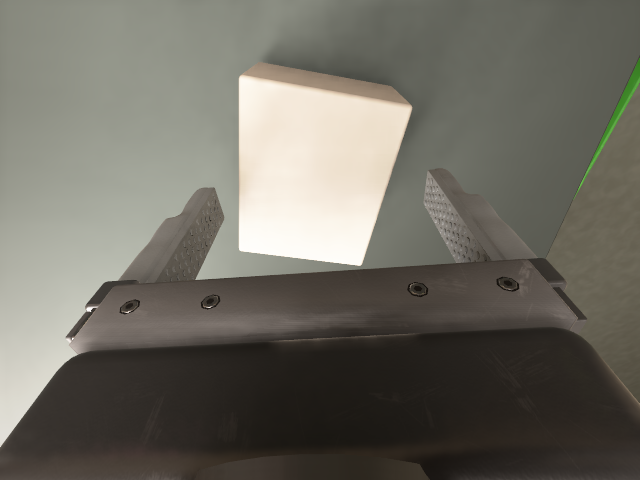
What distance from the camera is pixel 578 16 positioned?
158 mm

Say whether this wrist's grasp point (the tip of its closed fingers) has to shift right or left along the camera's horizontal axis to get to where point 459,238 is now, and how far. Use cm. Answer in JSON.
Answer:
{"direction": "right", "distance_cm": 5.5}

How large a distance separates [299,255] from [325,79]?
10.1 centimetres

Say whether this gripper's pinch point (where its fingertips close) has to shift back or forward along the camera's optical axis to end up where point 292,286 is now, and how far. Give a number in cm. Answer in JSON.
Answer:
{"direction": "back", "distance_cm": 8.6}

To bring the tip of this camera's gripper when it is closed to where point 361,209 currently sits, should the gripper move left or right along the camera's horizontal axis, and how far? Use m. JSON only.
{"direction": "right", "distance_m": 0.023}

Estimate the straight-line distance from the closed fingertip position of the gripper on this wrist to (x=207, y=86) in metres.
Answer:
0.096

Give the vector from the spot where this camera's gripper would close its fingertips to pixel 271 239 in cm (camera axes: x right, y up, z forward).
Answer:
(-3.0, -2.4, 2.0)

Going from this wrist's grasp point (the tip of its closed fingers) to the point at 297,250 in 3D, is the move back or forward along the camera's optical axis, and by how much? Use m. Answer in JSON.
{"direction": "forward", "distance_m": 0.025}

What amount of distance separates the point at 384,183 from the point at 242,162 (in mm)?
75

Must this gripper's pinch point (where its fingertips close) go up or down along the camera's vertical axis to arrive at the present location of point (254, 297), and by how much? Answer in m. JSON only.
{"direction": "down", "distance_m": 0.039}

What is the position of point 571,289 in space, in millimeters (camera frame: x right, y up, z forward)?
(1166, -230, 1388)

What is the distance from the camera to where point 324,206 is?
16.9 cm

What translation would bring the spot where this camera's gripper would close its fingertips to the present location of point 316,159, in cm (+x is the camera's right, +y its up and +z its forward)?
(-0.2, 1.7, -1.0)

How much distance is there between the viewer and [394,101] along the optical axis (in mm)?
138

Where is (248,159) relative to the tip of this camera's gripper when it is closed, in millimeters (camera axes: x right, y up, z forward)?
(-37, 17, -10)

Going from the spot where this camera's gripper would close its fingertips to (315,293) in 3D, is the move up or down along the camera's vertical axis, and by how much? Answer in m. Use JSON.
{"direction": "down", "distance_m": 0.037}

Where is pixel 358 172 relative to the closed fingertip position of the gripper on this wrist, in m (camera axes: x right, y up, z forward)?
(0.020, 0.011, -0.006)

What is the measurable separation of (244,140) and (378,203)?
0.256ft

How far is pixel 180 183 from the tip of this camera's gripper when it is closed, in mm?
115

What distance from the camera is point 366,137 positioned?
0.146 m
